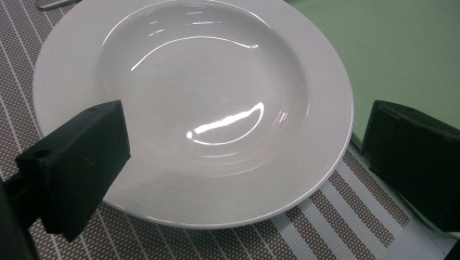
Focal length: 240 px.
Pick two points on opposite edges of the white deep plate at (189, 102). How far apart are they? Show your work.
Actual size ≈ 20.1 cm
Edges: (36, 114), (353, 114)
Apparent size = 353 − 36 = 317 px
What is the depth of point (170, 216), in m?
0.118
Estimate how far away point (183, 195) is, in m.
0.127
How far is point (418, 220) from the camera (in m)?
0.177
